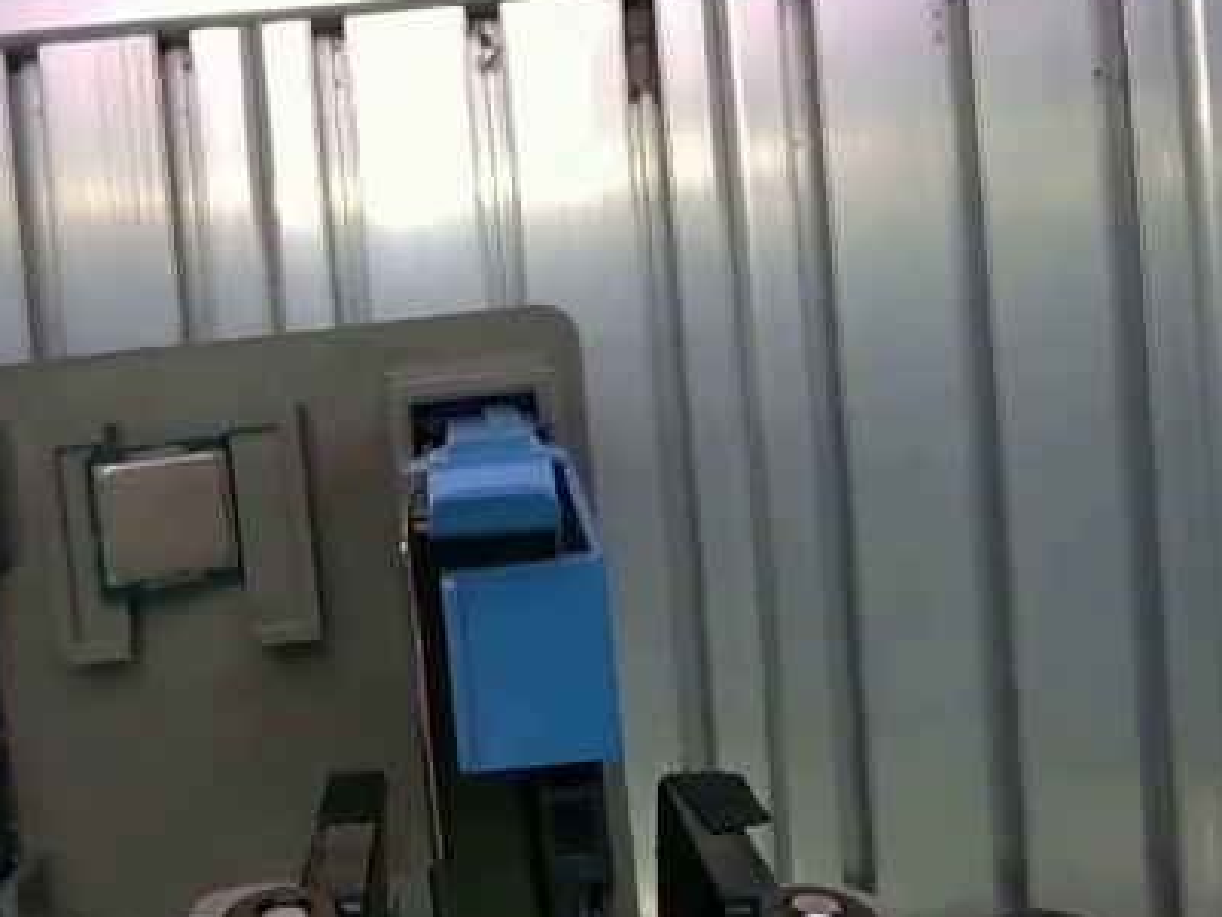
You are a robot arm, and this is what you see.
**Question:** If I put my fingers on the right side of the hard drive, from the camera's view, are they between the hard drive and the CPU chip at column 166, row 522?
[1] no
[2] yes
**Answer:** [1]

**Question:** From the camera's view, to catch the hard drive before it topples sideways into the CPU chip at column 166, row 522, put the support on its left or right side?
[1] left
[2] right
**Answer:** [1]

**Question:** In a horizontally flipped print of this photo, which half, right or left, should you tell a friend to check for the part of the grey holder tray at column 184, row 775?
[1] right
[2] left
**Answer:** [1]

**Question:** If I push the grey holder tray at column 184, row 775 from its left side, will it move toward the centre or away from the centre of the photo?
[1] toward the centre
[2] away from the centre
**Answer:** [1]

